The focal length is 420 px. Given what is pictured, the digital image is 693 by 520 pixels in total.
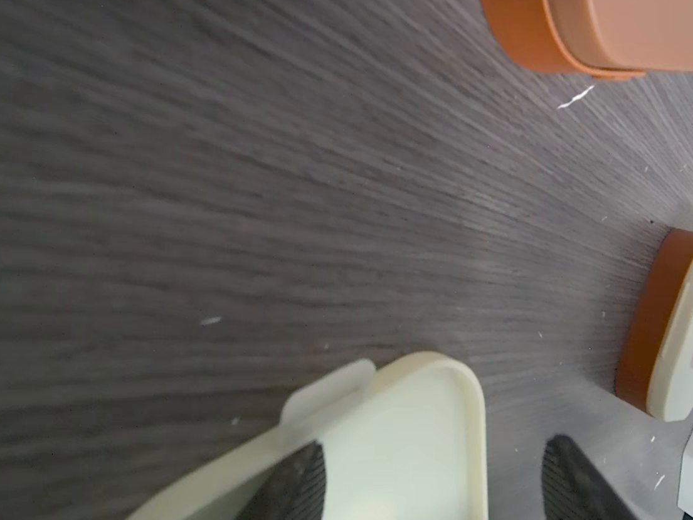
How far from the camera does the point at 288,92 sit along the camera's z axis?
7.6 centimetres

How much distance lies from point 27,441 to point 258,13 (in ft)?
0.226

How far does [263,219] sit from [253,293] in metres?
0.013

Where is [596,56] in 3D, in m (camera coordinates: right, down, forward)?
(0.058, -0.044, 0.086)

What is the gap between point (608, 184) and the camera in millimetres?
156

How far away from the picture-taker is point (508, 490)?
0.177m

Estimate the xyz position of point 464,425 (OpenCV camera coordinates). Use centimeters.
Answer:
(3.9, 4.9, 13.4)

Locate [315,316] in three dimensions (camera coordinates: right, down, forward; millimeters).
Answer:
(-6, 11, 94)

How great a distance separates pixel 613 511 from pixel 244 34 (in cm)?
9.6

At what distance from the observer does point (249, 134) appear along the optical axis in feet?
0.244

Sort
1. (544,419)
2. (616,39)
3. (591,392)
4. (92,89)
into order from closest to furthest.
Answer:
(92,89)
(616,39)
(544,419)
(591,392)

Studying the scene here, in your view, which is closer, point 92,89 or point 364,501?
point 92,89

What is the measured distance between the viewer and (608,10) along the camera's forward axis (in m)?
0.079

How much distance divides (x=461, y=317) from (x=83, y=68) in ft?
0.334

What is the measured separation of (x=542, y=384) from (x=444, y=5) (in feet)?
0.472

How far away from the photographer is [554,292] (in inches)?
6.06

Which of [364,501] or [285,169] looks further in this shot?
[364,501]

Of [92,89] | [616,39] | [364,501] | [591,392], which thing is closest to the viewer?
[92,89]

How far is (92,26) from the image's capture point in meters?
0.060

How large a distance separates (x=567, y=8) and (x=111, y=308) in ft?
0.324

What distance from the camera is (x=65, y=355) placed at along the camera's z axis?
0.071 m

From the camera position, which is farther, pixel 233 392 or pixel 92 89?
pixel 233 392

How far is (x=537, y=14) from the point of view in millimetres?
83
